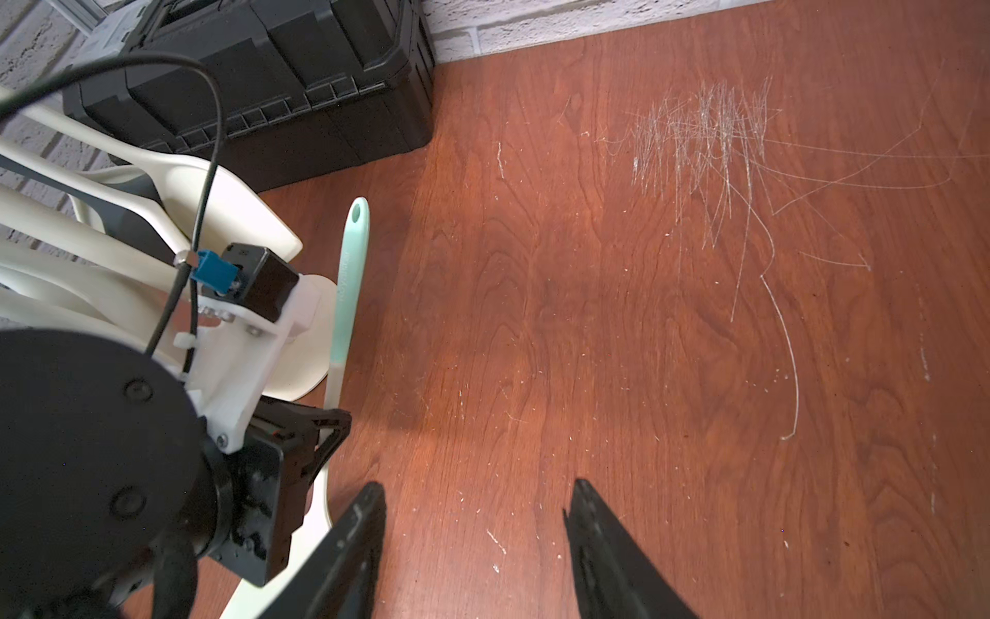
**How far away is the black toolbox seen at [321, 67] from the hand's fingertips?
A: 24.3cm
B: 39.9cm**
B

